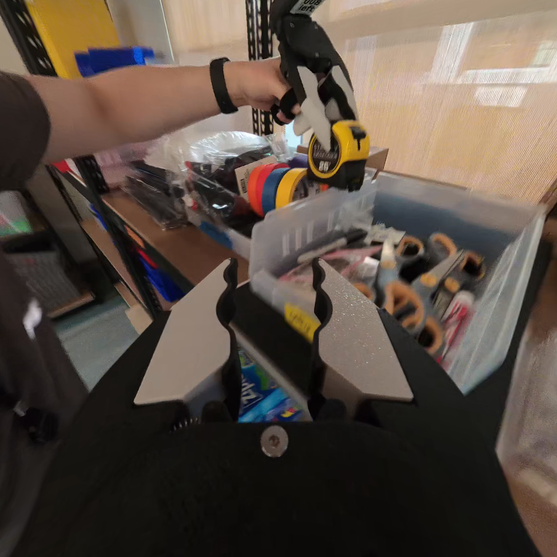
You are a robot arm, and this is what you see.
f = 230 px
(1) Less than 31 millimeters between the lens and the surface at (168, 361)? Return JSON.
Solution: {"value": false}
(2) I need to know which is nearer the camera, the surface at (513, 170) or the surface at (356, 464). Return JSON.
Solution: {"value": "surface at (356, 464)"}
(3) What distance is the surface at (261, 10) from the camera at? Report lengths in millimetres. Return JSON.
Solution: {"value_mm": 678}
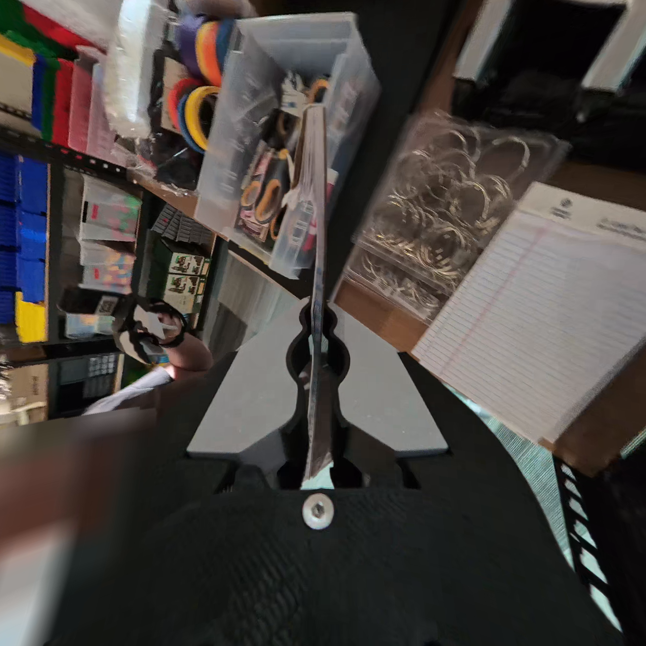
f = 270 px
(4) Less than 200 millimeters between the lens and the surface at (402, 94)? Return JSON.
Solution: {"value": false}
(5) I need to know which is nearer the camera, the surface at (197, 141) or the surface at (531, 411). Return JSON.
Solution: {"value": "surface at (531, 411)"}
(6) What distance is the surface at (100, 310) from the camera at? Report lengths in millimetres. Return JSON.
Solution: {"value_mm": 489}
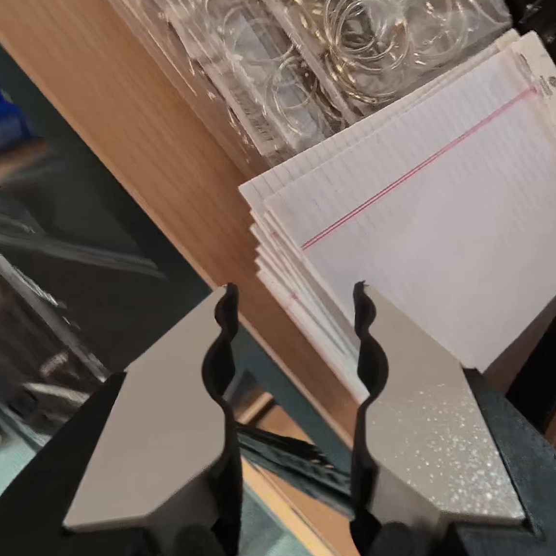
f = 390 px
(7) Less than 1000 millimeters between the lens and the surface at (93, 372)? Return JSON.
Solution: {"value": true}
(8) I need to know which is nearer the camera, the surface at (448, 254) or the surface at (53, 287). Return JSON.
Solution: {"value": "surface at (448, 254)"}
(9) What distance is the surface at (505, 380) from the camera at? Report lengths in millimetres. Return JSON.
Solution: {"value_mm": 252}
